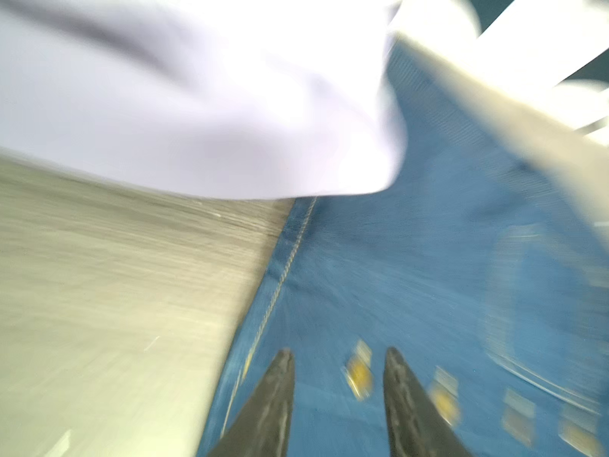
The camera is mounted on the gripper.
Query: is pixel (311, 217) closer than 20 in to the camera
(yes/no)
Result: yes
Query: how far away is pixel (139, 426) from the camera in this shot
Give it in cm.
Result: 17 cm, roughly.
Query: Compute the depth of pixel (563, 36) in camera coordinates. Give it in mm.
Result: 244 mm.
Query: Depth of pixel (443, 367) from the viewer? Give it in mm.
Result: Pixel (443, 367) sits about 206 mm away.
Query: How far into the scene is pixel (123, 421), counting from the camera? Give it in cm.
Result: 17 cm from the camera.
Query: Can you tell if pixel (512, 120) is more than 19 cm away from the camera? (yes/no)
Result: yes
